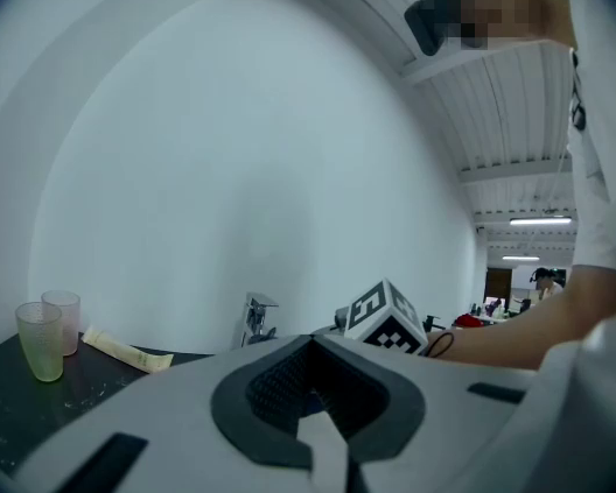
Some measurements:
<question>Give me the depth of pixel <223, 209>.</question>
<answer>Roughly 39.2 centimeters.</answer>
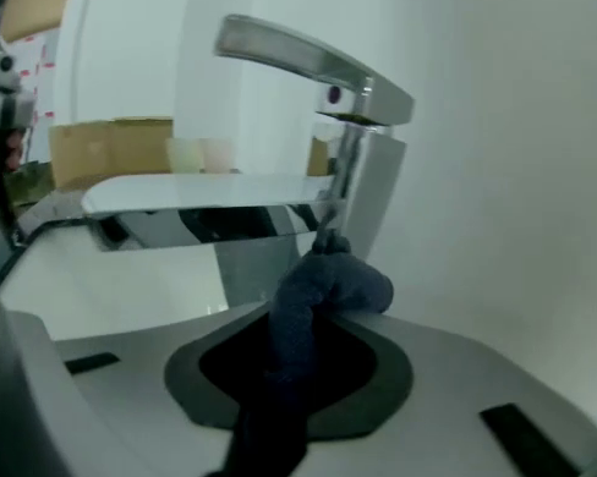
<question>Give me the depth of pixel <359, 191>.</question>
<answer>Roughly 8.7 centimeters.</answer>
